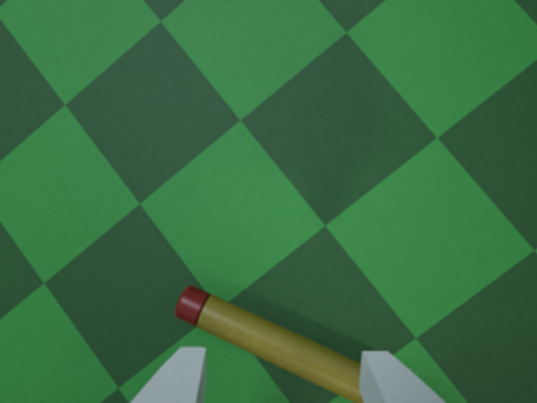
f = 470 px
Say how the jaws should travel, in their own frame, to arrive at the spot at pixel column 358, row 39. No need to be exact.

0.03 meters to the right / 0.09 meters up / 0.07 meters forward

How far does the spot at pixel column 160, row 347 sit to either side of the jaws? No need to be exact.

0.04 meters to the left

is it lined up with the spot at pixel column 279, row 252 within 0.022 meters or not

yes

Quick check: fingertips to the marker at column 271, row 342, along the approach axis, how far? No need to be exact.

about 0.04 meters

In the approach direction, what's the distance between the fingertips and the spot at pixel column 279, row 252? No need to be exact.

about 0.06 meters

